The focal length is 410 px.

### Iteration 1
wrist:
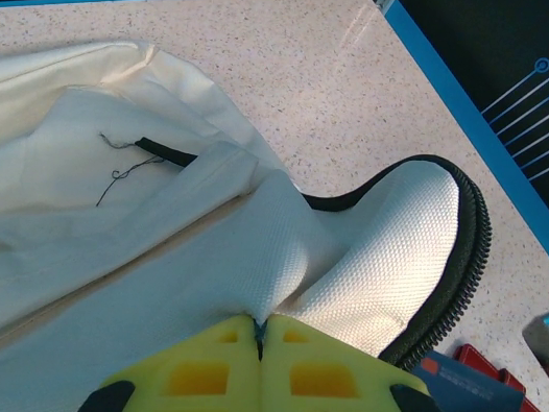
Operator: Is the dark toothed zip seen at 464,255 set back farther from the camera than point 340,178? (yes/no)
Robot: no
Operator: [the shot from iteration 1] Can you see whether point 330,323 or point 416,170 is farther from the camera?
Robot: point 416,170

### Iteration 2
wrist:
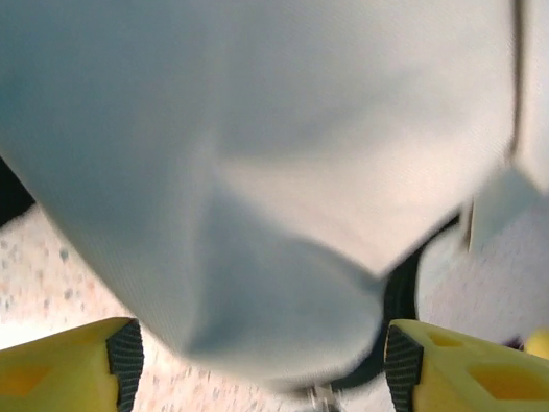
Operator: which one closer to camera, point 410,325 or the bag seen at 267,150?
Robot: point 410,325
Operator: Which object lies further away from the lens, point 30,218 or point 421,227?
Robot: point 421,227
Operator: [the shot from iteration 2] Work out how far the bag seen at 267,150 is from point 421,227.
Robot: 7.9 centimetres
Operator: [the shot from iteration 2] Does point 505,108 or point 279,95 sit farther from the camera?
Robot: point 505,108

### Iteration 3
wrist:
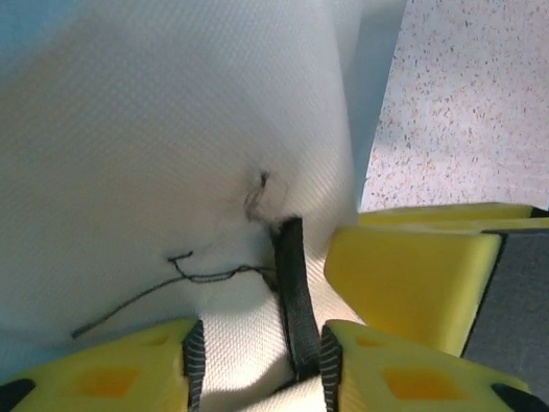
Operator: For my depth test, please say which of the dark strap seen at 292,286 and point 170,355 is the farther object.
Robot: the dark strap seen at 292,286

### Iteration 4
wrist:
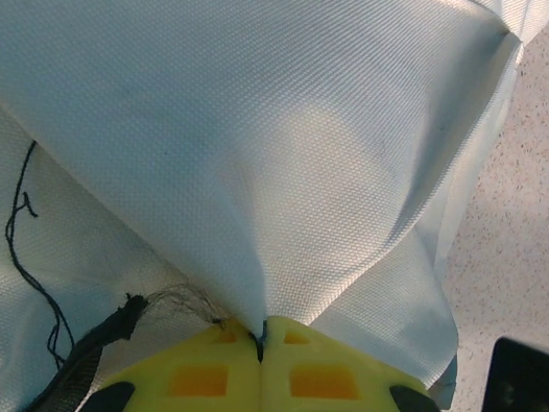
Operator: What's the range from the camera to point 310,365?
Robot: 7.2 centimetres
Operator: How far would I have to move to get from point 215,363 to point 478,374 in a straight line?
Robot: 44.2 centimetres
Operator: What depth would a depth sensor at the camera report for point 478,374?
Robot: 42.8 centimetres
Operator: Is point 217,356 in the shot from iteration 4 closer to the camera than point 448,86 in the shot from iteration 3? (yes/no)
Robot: yes
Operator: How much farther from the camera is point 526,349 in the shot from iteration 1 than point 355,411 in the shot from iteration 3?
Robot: 35.5 centimetres
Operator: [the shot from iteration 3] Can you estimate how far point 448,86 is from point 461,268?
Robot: 25.1 centimetres
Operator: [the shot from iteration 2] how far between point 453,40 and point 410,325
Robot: 10.0 centimetres
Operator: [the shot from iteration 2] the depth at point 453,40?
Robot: 13.6 centimetres
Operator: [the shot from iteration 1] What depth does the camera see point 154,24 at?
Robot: 44.2 centimetres
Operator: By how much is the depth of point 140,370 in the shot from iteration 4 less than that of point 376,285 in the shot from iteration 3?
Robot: 2.6 centimetres
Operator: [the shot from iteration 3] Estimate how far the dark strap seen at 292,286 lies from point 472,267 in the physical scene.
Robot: 4.1 centimetres
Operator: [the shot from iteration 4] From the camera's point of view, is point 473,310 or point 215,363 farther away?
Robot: point 473,310
